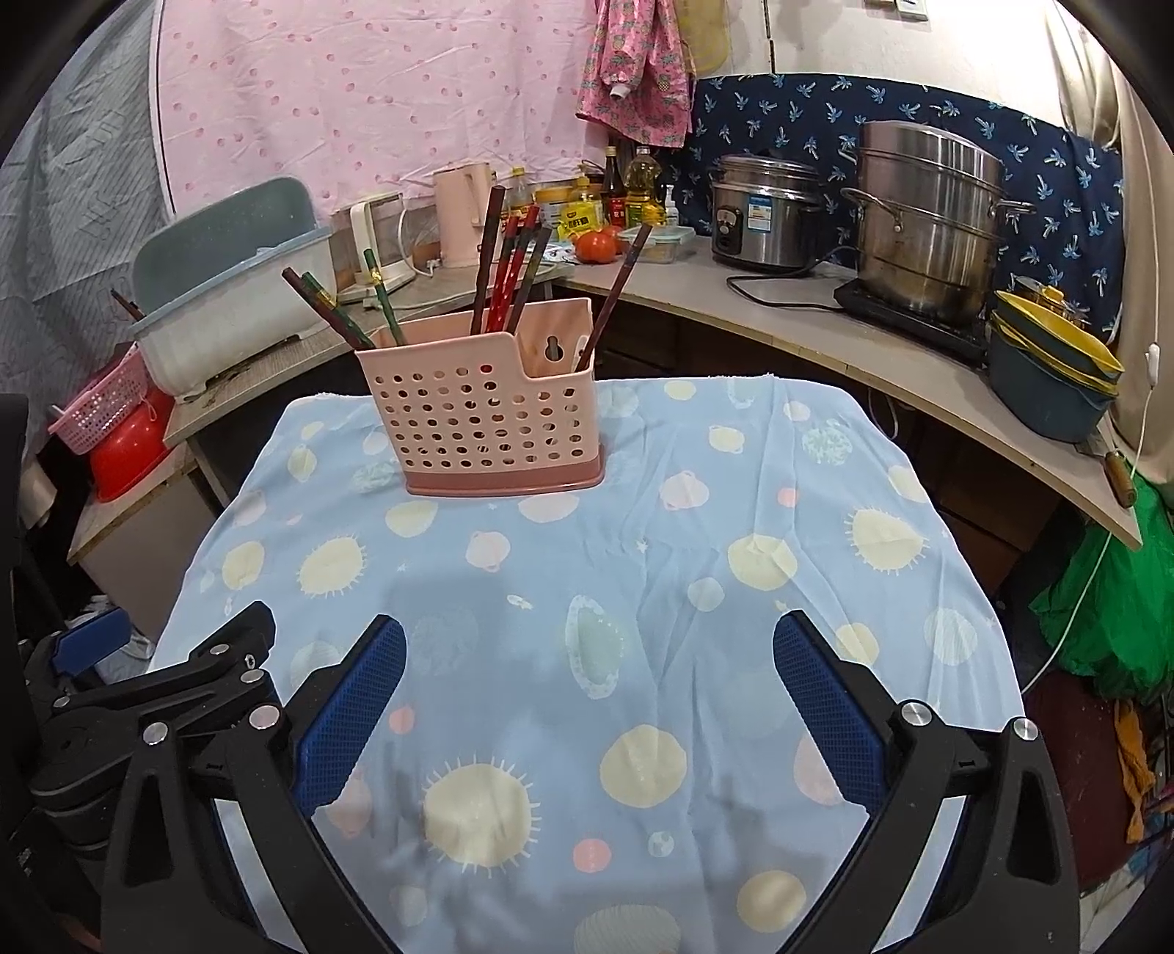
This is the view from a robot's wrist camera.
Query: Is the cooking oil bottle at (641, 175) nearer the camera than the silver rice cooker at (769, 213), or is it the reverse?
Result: the silver rice cooker
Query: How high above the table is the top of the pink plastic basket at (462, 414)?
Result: 5.3 in
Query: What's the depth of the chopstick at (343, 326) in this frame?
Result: 11.8 in
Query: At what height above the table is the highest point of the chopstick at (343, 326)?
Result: 8.5 in
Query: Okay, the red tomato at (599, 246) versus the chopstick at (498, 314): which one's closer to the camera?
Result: the chopstick
